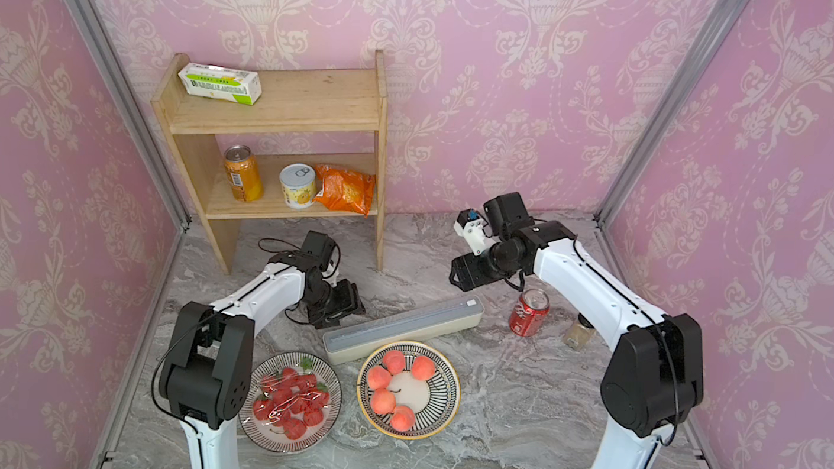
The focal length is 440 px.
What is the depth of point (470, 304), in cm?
97.3
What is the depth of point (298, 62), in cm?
92.3
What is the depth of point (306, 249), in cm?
80.1
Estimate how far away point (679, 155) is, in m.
0.978
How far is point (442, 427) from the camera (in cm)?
84.1
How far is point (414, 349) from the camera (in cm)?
94.2
